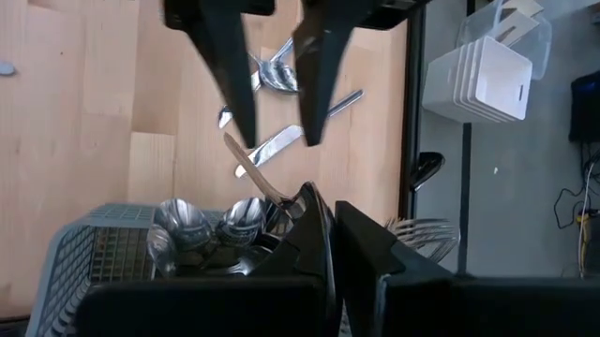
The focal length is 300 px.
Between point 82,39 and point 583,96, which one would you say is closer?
point 82,39

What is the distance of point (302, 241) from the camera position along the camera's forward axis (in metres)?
0.074

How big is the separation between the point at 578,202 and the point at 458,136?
136.5 centimetres

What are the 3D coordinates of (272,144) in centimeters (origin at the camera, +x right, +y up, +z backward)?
(-3.4, 2.8, -39.3)

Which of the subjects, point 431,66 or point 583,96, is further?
point 583,96

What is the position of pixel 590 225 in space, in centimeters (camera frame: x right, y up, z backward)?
(219.2, -44.4, -227.1)

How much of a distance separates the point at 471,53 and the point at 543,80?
112.3cm

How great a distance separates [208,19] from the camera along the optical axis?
0.401 ft

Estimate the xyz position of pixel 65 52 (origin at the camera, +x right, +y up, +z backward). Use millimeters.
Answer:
(-235, 114, -304)

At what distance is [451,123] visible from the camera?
1721mm

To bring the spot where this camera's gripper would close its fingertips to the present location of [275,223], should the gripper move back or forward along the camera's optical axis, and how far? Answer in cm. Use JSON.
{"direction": "forward", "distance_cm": 13.6}

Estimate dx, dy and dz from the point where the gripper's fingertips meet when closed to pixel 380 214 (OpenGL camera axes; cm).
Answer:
(11.6, -5.7, -36.2)

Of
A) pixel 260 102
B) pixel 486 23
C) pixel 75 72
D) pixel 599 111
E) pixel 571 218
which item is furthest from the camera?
pixel 571 218

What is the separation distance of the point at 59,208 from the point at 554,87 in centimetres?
280.5

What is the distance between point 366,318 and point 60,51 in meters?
0.376

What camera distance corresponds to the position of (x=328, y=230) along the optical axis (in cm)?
8.9

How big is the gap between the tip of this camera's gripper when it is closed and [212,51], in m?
0.085

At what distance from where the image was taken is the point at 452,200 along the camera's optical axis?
1735 millimetres

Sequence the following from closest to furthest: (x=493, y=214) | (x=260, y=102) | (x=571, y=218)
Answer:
1. (x=260, y=102)
2. (x=493, y=214)
3. (x=571, y=218)

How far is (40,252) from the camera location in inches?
11.73

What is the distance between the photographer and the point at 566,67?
2182mm

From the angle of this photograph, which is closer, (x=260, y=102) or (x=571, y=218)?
(x=260, y=102)

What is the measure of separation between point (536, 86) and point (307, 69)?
2.533 metres

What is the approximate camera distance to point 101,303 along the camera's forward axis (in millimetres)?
34

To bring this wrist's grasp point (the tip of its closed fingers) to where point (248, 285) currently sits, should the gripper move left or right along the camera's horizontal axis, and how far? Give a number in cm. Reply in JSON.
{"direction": "left", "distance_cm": 1.6}

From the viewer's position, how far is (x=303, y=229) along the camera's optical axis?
81 millimetres

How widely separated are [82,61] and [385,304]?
37.2 cm
